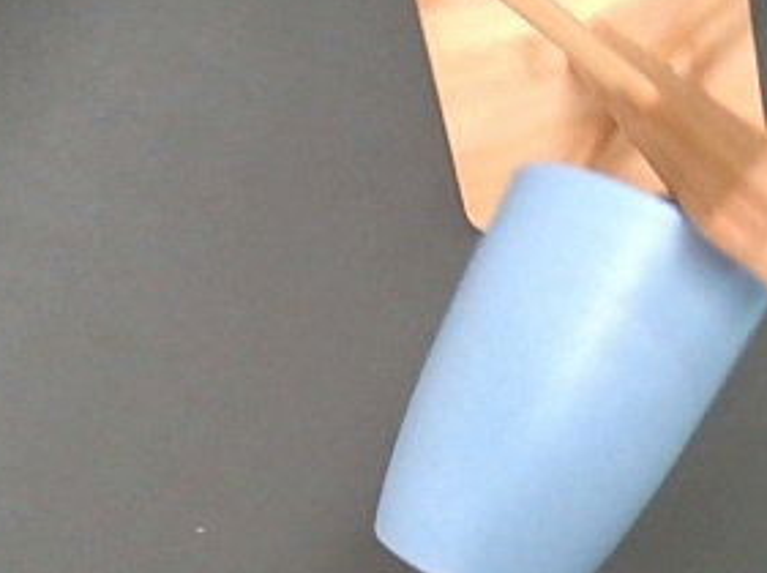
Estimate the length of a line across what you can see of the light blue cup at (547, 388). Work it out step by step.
Physical span ~ 6.9 cm
Edge pixels: (440, 328), (675, 460)
Span in the image = sqrt((675 - 440)**2 + (460 - 328)**2) = 270 px
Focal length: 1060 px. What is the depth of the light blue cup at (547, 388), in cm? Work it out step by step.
Depth = focal length * physical span / span in the image = 1060 * 6.9 / 270 = 27.1 cm
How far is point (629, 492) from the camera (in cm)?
26.2
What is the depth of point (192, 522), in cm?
65.7
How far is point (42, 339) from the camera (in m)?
0.62
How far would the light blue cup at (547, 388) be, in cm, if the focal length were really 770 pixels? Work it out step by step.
Depth = focal length * physical span / span in the image = 770 * 6.9 / 270 = 19.7 cm
